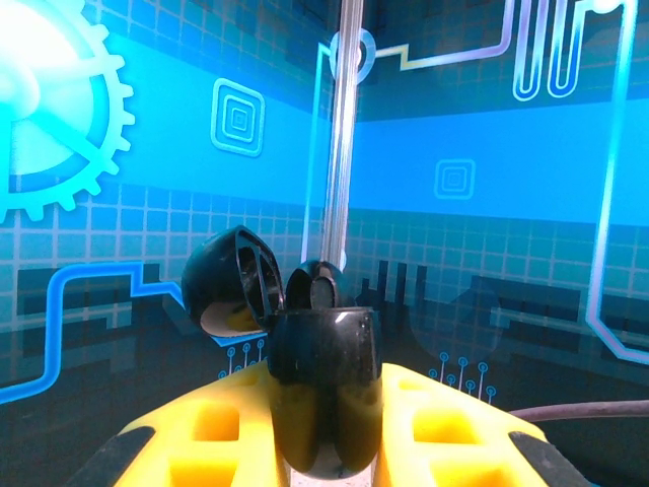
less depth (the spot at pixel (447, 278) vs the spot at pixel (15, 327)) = spot at pixel (15, 327)
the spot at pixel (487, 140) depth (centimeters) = 71.5
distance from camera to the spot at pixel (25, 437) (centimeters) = 45.9
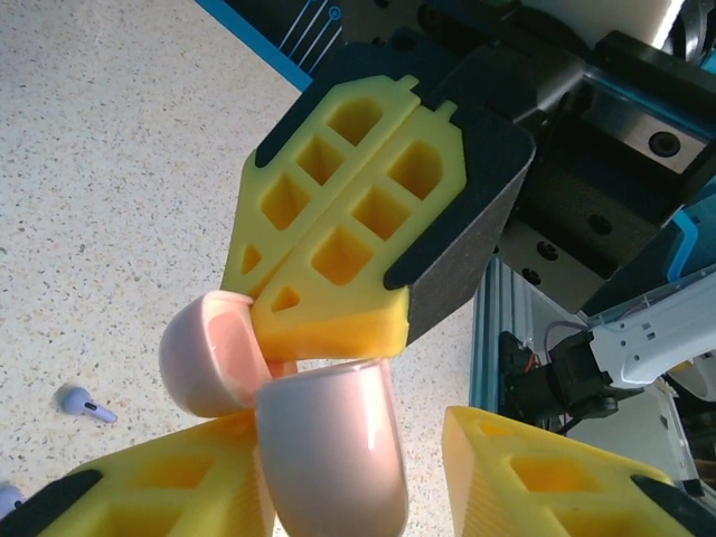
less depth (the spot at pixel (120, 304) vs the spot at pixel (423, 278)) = spot at pixel (423, 278)
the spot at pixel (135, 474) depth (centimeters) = 6.3
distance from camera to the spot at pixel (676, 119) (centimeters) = 8.5
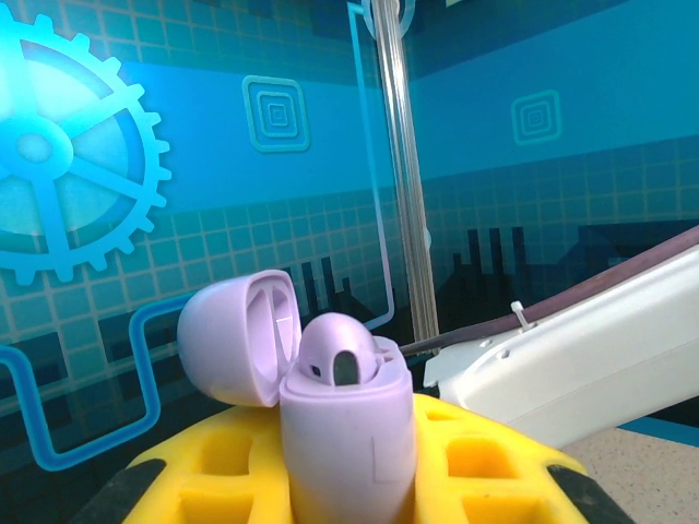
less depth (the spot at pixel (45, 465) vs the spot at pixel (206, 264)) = spot at pixel (45, 465)
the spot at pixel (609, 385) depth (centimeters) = 18.2
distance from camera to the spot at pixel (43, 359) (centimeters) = 45.1
